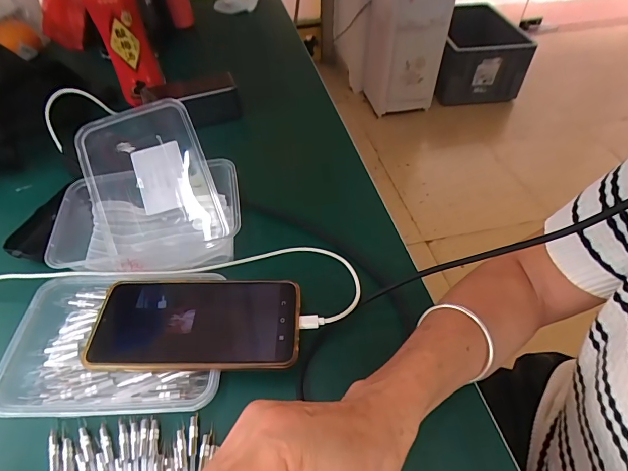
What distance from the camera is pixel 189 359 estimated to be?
28.5 centimetres

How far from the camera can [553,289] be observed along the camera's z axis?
31.3cm

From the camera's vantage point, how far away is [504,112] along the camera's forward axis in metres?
2.03

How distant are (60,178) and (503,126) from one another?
2.03 m

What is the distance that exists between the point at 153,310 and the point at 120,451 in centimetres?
10.4

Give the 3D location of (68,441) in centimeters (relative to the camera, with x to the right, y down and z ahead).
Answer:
(-18.8, 15.7, 28.6)

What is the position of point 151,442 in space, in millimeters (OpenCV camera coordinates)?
(-121, 154, 279)

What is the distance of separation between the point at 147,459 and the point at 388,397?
183 millimetres

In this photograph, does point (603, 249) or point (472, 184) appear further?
point (472, 184)

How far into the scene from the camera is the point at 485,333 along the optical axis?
11.16 inches

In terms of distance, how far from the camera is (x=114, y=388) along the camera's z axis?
0.29 m

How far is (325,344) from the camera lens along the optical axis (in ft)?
1.10

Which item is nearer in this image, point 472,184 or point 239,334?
point 239,334

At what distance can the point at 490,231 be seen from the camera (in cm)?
141.3

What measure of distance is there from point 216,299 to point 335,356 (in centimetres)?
11.6

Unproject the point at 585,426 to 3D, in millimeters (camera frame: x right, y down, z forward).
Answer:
(202, 142, 279)

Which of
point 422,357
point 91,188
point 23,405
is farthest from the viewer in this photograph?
point 91,188

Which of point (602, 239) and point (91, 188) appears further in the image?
point (91, 188)

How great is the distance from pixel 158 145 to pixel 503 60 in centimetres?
205.5

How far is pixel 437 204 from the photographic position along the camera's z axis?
151.3 centimetres

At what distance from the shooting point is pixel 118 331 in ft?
0.98

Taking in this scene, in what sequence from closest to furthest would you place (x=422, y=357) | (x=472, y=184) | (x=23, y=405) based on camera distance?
(x=422, y=357) → (x=23, y=405) → (x=472, y=184)

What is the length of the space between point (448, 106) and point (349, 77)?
24.58 inches
